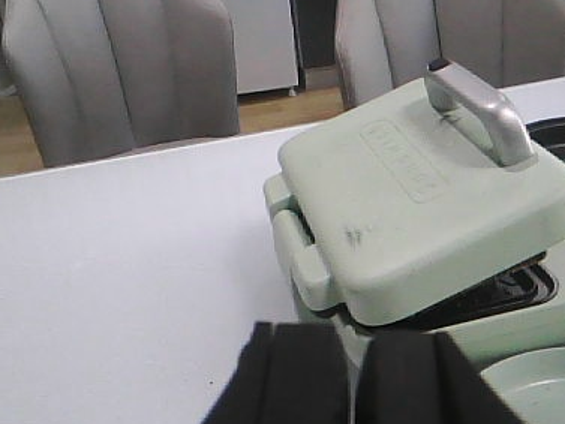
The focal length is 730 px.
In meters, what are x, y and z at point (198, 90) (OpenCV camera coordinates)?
(-0.196, -0.286, 1.763)

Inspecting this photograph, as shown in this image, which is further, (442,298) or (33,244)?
(33,244)

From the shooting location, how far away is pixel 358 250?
45.5 cm

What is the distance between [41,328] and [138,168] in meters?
0.318

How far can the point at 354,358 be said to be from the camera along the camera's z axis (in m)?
0.458

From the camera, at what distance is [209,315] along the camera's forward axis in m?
0.597

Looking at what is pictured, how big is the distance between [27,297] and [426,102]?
376 millimetres

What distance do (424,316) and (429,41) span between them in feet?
3.589

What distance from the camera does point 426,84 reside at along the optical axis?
1.835ft

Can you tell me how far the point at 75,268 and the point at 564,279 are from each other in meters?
0.434

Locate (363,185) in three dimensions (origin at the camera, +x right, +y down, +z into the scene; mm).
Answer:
(57, -19, 518)

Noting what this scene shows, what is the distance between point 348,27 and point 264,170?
0.594 metres

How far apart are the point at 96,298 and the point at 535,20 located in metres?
1.071

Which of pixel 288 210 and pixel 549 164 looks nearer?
pixel 549 164

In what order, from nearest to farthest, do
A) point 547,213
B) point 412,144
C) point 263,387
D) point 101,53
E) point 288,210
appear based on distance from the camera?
point 263,387 → point 547,213 → point 412,144 → point 288,210 → point 101,53

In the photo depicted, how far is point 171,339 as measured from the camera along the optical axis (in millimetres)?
575

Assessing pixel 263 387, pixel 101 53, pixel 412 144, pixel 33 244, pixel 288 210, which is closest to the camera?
pixel 263 387

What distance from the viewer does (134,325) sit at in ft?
1.963

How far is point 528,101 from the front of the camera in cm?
95.7

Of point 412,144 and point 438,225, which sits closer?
point 438,225

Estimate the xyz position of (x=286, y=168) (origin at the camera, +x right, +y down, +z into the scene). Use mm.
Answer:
(4, -35, 596)

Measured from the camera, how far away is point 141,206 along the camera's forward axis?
2.626 ft

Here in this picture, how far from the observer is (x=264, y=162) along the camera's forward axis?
867mm
